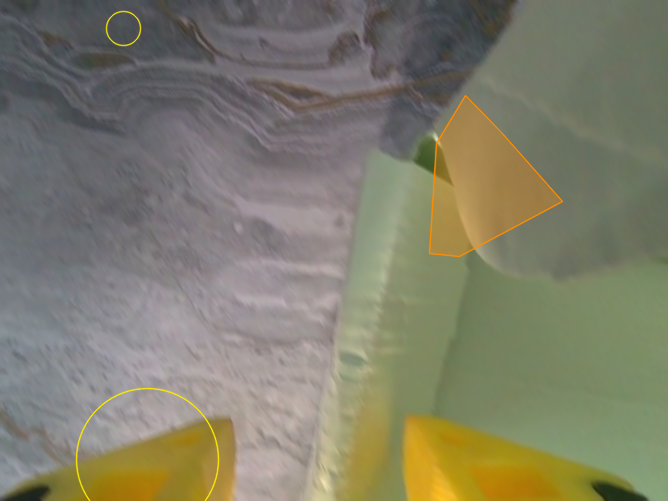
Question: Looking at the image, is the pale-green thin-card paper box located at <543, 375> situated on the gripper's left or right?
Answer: Right.

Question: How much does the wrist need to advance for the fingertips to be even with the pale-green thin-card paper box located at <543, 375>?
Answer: 31 millimetres.

